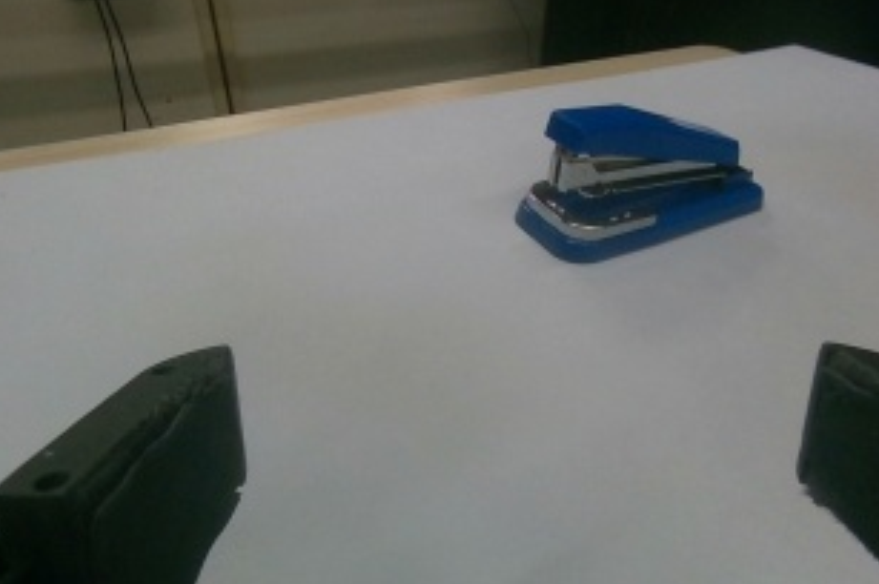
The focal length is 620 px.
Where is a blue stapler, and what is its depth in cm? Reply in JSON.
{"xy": [645, 181], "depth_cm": 30.4}
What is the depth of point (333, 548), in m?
0.173
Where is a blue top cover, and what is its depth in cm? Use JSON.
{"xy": [605, 130], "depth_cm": 27.3}
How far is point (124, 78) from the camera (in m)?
1.237
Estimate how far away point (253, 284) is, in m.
0.270
